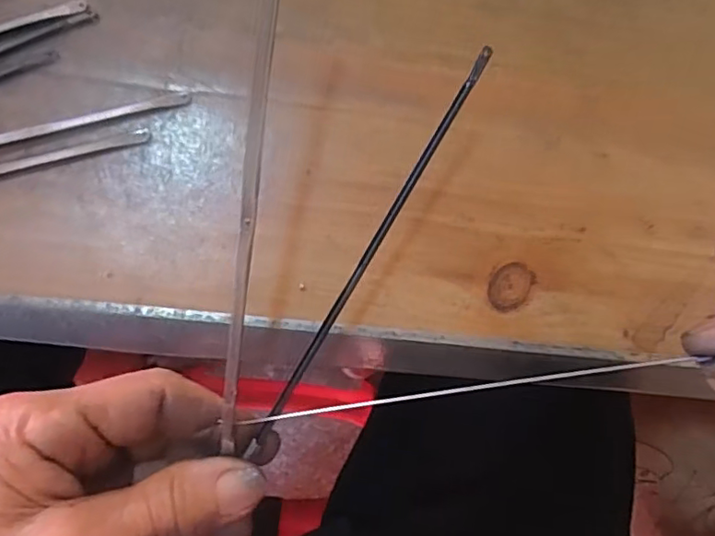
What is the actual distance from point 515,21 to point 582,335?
128 millimetres

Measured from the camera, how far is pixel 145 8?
216 mm

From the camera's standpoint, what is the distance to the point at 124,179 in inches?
8.39

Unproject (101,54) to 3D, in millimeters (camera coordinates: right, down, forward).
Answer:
(-94, -78, 213)

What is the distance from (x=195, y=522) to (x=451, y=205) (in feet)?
0.465

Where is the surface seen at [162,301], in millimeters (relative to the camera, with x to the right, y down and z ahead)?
(-72, 12, 215)

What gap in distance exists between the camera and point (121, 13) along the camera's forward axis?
214 mm

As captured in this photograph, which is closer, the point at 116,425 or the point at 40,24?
the point at 116,425

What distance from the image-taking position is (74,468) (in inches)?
6.61

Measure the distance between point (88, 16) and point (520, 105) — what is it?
0.543 ft

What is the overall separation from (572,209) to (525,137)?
3.5 centimetres

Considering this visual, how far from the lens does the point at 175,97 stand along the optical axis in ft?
0.703

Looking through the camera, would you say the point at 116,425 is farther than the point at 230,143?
No

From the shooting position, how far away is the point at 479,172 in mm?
227

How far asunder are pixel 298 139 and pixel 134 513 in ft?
0.451

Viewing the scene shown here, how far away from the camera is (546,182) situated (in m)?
0.232

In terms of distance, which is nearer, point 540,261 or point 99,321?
point 99,321

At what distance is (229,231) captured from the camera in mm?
219

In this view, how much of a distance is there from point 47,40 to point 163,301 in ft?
0.338

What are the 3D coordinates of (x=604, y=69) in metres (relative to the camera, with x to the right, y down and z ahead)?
(0.101, -0.081, 0.236)

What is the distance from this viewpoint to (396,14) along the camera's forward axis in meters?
0.226
